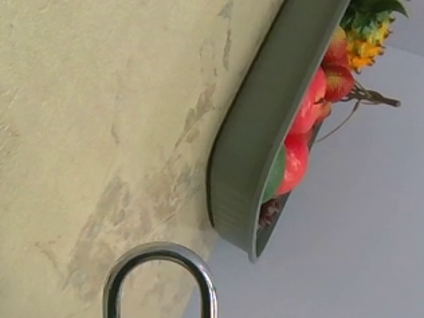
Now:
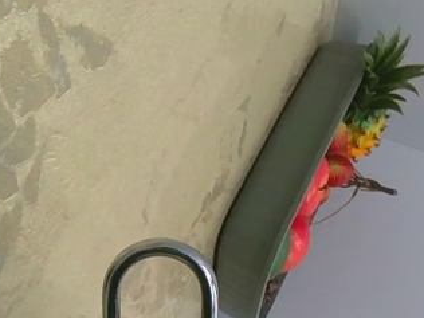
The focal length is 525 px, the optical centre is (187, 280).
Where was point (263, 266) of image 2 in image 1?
[255, 187]
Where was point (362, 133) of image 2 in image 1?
[364, 40]
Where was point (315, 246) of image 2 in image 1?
[314, 165]
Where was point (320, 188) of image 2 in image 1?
[316, 102]
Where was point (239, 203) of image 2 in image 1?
[230, 121]
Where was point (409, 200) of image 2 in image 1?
[416, 112]
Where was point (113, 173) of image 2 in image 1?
[67, 86]
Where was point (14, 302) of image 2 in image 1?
out of view
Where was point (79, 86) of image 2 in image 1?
out of view
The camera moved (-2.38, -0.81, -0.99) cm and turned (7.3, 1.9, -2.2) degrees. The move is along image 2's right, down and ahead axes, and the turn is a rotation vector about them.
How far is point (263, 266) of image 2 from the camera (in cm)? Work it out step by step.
Same point in image 1: (255, 187)
Lens distortion: small
With the camera's turn undone = (255, 187) rotated by (-7.3, -1.9, 2.2) degrees = (239, 257)
Parallax in x = 239 − 263 = -24 px
Pixels from centre = 239 − 187 = 52 px
Depth = (focal length × move right − pixels from centre × move ahead) / parallax = (525 × (-2.38) − 52 × (-0.99)) / (-24) = (-1249.5 − (-51.48)) / (-24) = -1198.02 / (-24) = 49.9 cm
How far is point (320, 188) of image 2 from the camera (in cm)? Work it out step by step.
Same point in image 1: (316, 102)
Lens distortion: small
With the camera's turn undone = (316, 102) rotated by (-7.3, -1.9, 2.2) degrees = (299, 179)
Parallax in x = 299 − 320 = -21 px
Pixels from centre = 299 − 187 = 112 px
Depth = (focal length × move right − pixels from centre × move ahead) / parallax = (525 × (-2.38) − 112 × (-0.99)) / (-21) = (-1249.5 − (-110.88)) / (-21) = -1138.62 / (-21) = 54.2 cm
